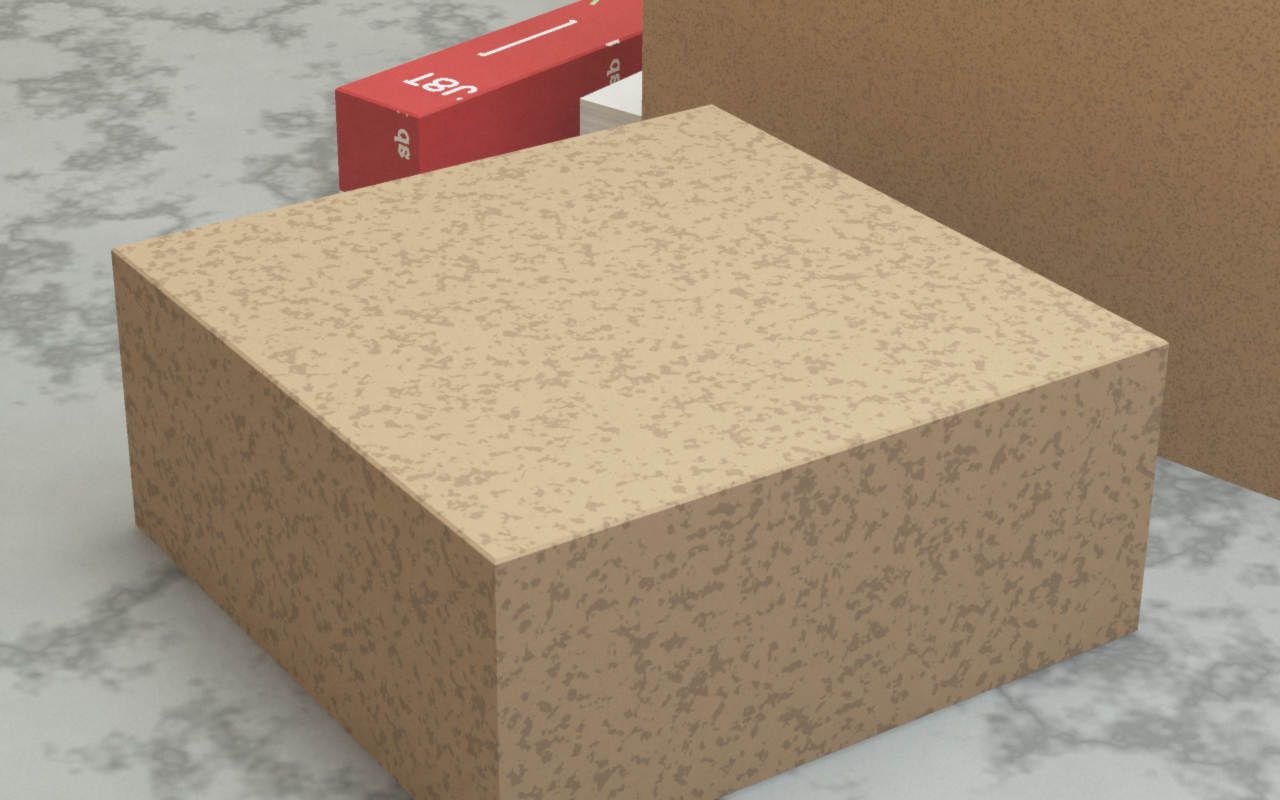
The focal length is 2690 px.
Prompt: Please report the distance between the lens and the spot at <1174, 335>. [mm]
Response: 755mm.

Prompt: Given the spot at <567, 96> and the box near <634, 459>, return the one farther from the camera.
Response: The spot at <567, 96>.

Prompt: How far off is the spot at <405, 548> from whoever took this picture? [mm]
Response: 589mm.

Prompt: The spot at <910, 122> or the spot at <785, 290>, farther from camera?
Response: The spot at <910, 122>.

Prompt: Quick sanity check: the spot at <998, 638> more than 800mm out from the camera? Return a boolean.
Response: False

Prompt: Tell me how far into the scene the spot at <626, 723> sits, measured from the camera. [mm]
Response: 595mm.

